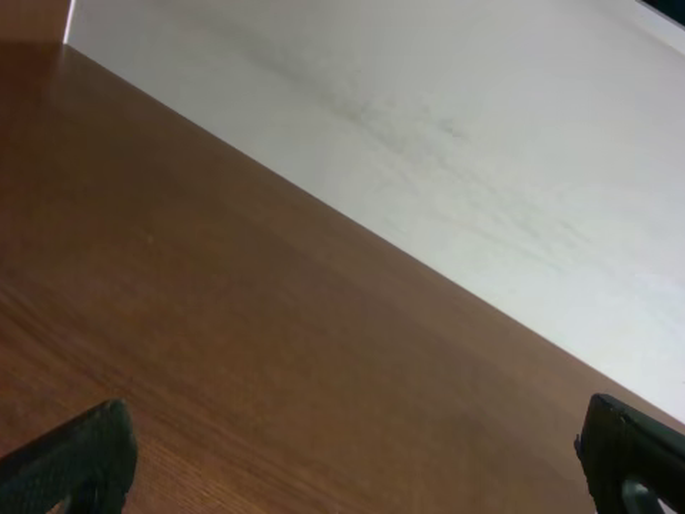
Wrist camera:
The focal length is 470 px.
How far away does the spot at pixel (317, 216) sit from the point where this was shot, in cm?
61cm.
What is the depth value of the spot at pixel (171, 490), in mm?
245mm.
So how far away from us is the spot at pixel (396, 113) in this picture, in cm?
58cm.
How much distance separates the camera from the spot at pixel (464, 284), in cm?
64cm.
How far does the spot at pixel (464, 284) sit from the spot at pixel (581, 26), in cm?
34cm.
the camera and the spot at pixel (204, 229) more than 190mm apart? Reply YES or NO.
YES.
